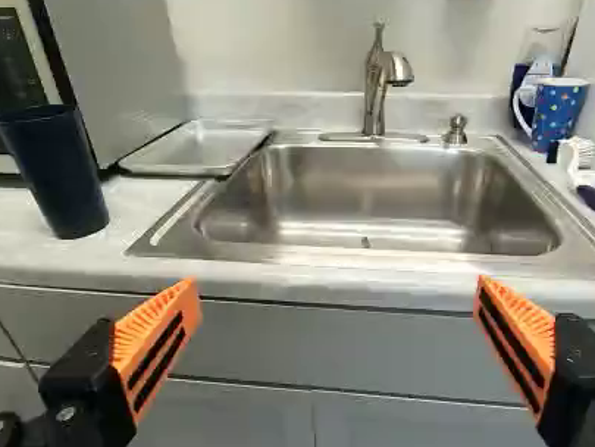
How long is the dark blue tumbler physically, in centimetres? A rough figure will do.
Approx. 17cm

